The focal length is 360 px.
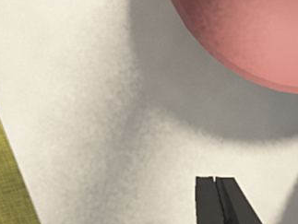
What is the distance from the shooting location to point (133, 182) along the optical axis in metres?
0.210

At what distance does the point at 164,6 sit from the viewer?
0.177 meters

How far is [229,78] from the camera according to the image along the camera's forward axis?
0.187 meters

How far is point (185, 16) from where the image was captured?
14.3 cm

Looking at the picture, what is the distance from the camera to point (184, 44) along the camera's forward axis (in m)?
0.183

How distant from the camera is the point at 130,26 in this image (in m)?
0.181

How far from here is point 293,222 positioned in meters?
0.213

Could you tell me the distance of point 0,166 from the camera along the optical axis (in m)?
1.104
